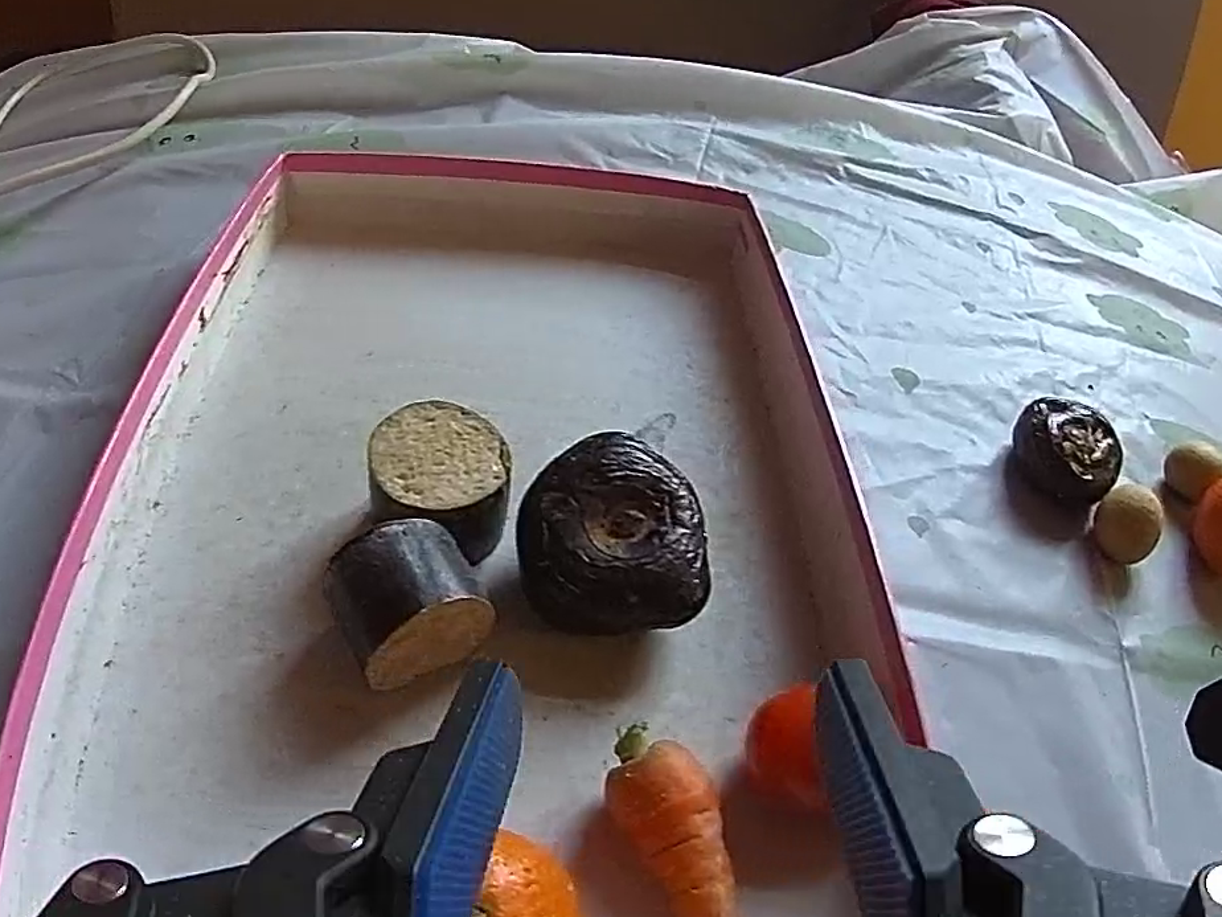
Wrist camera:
The pink-rimmed tray sits 158 millimetres from the camera.
Measured in 3D, the distance from the dark wrinkled fruit located at x=606, y=527 to the pink-rimmed tray located at x=188, y=705 is 109 millimetres.
A gripper closing on the dark wrinkled fruit located at x=606, y=527 needs an opening of about 44 millimetres.
The direct distance between the small tan round fruit located at x=1128, y=515 and the tomato located at x=783, y=772 works out to 161 millimetres.
Weighing the tomato located at x=783, y=772 against the dark wrinkled fruit located at x=606, y=527 for camera distance, the nearer is the tomato.
